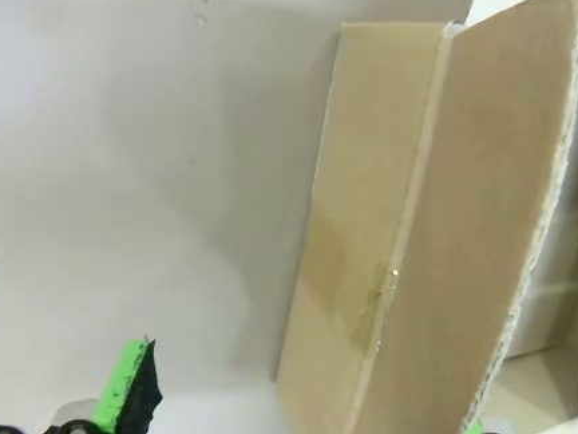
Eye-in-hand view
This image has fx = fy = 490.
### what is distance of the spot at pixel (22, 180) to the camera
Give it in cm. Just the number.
23.1

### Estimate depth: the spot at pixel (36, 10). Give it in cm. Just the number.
20.5

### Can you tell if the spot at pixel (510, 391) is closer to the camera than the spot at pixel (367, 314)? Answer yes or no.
no

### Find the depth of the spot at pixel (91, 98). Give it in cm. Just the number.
23.2

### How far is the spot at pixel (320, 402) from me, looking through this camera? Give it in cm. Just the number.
26.4

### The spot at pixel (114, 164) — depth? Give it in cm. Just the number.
24.8

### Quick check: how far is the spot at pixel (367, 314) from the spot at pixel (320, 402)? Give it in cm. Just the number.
7.4

